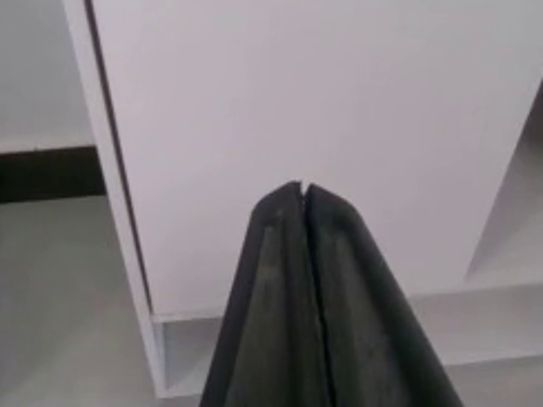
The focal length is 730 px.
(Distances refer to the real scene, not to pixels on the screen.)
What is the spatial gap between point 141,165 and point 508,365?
1.410 feet

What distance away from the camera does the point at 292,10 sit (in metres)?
0.356

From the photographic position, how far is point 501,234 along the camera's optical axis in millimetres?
593

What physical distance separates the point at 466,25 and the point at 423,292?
24.0 cm

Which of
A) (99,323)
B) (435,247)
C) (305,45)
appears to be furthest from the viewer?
(99,323)

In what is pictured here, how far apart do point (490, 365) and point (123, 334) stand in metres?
0.347

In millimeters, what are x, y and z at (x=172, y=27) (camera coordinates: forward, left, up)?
(353, 48, 84)

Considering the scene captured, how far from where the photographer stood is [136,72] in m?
0.369

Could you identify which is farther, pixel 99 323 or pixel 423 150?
pixel 99 323

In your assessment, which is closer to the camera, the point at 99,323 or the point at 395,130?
the point at 395,130

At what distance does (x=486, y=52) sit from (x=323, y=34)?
91 millimetres

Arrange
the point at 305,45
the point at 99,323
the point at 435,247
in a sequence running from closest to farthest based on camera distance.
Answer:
the point at 305,45 < the point at 435,247 < the point at 99,323

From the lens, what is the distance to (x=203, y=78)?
14.91 inches

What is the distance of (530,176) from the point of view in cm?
63.4

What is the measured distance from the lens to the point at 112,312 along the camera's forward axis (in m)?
0.702

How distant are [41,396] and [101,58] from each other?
0.389 m

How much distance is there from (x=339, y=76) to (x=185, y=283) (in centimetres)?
19.4

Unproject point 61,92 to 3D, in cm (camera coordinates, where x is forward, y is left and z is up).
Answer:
(70.7, 20.5, 10.8)

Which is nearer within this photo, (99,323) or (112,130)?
(112,130)

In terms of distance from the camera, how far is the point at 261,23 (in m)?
0.358

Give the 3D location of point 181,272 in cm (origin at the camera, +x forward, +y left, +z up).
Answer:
(49.7, 6.2, -4.8)

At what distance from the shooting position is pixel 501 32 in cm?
38.5

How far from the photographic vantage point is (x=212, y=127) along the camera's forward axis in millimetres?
405
